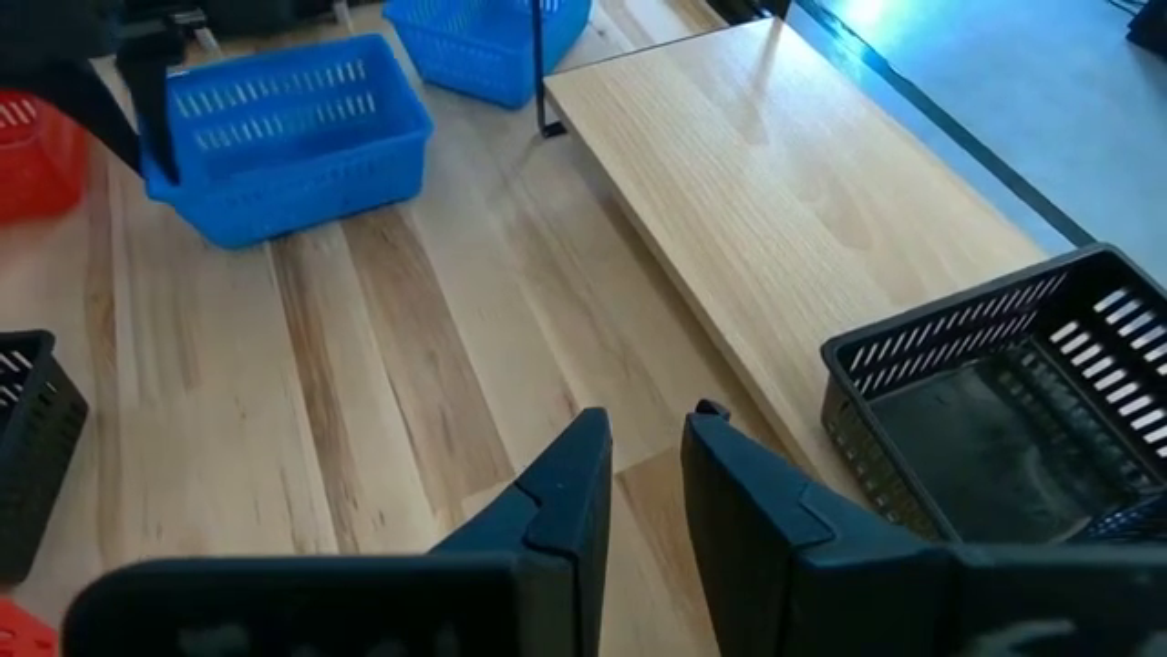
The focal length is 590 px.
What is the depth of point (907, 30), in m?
2.083
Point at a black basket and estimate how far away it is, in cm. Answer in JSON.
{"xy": [42, 404], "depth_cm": 26.5}
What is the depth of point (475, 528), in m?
0.063
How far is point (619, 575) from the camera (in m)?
0.273
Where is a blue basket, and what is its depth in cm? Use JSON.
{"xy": [301, 126], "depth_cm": 42.3}
